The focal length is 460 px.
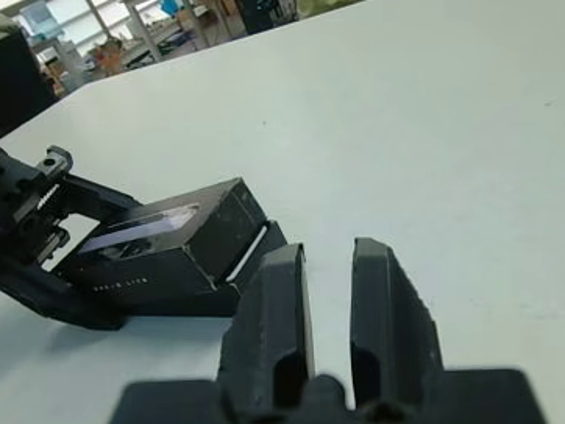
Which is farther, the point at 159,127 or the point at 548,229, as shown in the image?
the point at 159,127

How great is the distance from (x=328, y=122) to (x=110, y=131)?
1.167ft

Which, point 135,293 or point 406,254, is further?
point 135,293

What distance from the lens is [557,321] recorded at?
5.63 inches

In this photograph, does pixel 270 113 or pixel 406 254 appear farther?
pixel 270 113

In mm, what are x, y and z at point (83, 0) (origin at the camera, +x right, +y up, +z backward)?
(-1768, 1878, -4668)

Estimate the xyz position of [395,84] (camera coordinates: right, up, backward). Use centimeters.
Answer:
(9.4, 10.5, -39.1)

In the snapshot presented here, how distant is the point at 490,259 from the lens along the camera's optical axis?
0.593 feet

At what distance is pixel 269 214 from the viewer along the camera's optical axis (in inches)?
11.43

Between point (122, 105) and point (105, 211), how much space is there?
0.49 m

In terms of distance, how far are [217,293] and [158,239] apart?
38 mm

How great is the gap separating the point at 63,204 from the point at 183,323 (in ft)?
0.38

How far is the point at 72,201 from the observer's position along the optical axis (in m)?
0.29

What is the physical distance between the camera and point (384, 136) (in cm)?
31.9

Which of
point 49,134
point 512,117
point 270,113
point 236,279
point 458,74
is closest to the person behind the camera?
point 236,279

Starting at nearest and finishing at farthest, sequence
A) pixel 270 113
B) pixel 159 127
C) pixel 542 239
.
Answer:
pixel 542 239
pixel 270 113
pixel 159 127

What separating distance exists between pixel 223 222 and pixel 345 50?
1.219ft

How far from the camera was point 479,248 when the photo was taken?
18.9 centimetres

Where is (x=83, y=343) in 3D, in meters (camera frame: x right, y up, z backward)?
(-0.104, -0.070, -0.250)

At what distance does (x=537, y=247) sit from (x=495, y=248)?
0.02 metres

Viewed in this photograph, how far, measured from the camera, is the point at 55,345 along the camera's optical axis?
260 millimetres

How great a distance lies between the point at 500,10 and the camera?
441 mm

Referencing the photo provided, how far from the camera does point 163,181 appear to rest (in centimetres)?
41.1
